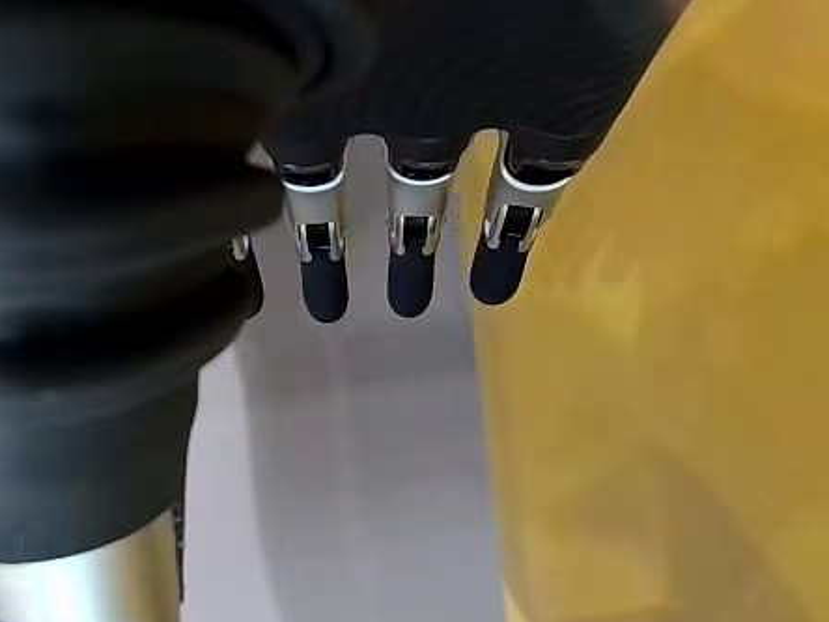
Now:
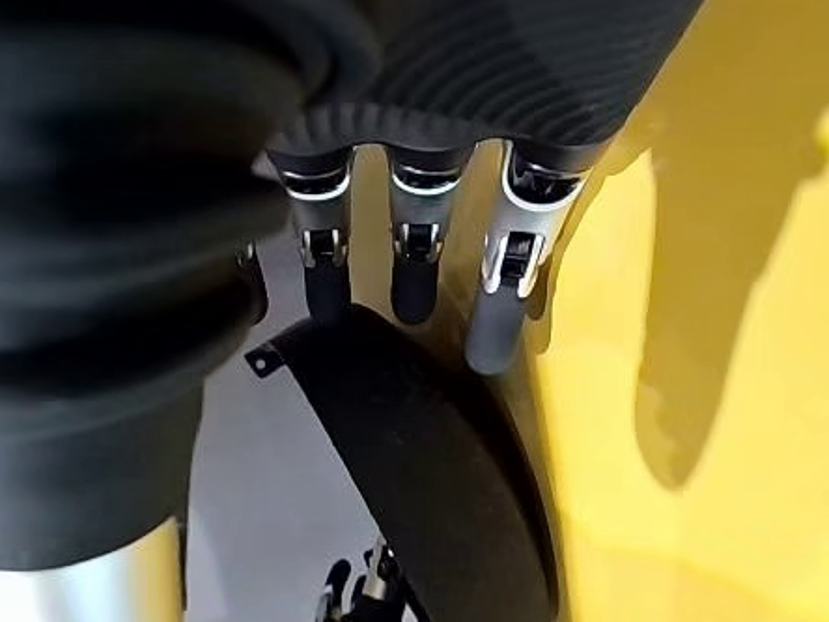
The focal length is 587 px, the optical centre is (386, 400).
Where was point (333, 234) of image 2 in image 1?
on the gripper
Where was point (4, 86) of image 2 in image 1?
on the gripper
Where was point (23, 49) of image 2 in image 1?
on the gripper
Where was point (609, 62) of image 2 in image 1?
on the gripper
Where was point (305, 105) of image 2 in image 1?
on the gripper
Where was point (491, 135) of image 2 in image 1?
on the gripper
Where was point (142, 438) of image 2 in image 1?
on the gripper
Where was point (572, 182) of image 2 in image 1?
on the gripper
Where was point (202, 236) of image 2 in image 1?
on the gripper
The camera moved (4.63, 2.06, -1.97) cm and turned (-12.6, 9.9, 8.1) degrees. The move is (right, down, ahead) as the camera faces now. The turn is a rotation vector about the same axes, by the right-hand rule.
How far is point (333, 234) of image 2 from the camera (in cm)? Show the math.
In image 1: it moves with the camera, so can't triangulate
Depth ≈ 17.0 cm
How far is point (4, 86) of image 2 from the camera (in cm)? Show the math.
In image 1: it moves with the camera, so can't triangulate
Depth ≈ 4.0 cm
